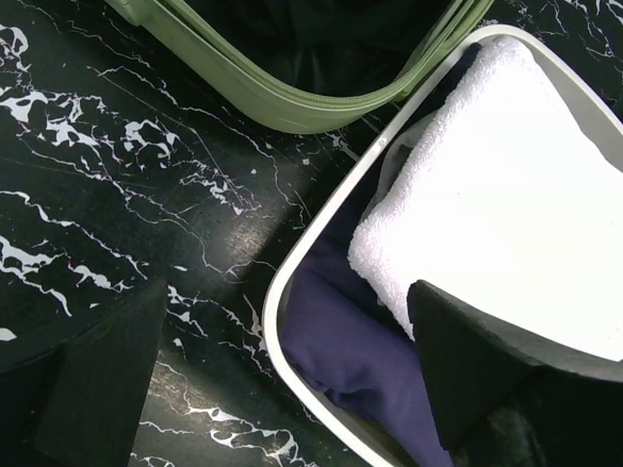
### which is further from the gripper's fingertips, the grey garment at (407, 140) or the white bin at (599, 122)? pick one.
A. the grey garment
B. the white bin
B

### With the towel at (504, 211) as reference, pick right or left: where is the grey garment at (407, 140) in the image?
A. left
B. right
A

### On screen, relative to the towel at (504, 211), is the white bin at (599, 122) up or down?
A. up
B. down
A

